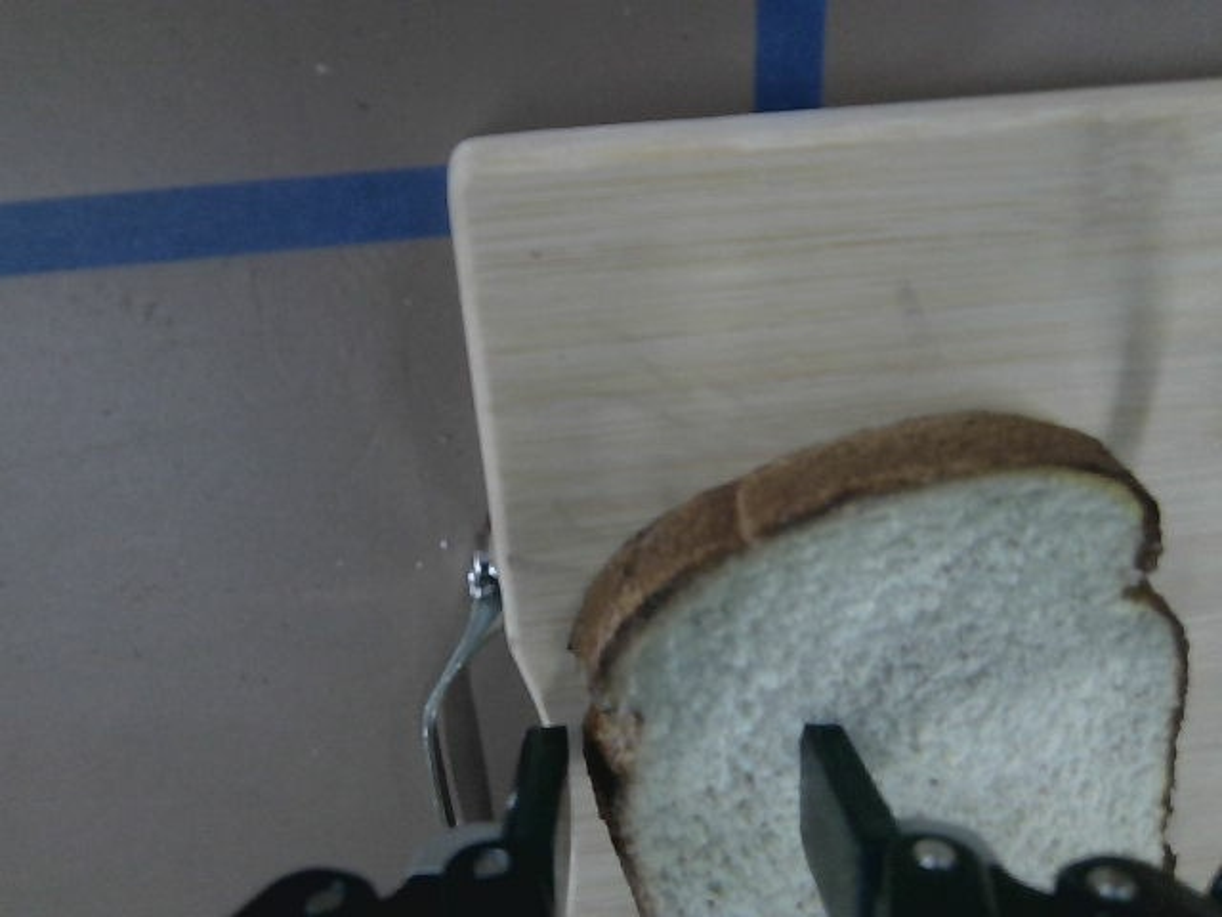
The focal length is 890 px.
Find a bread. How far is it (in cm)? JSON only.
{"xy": [923, 583], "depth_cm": 13.6}
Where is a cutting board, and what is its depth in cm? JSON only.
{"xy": [701, 297], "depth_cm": 12.3}
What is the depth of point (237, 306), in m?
0.13
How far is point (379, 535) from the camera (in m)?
0.15
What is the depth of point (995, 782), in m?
0.16
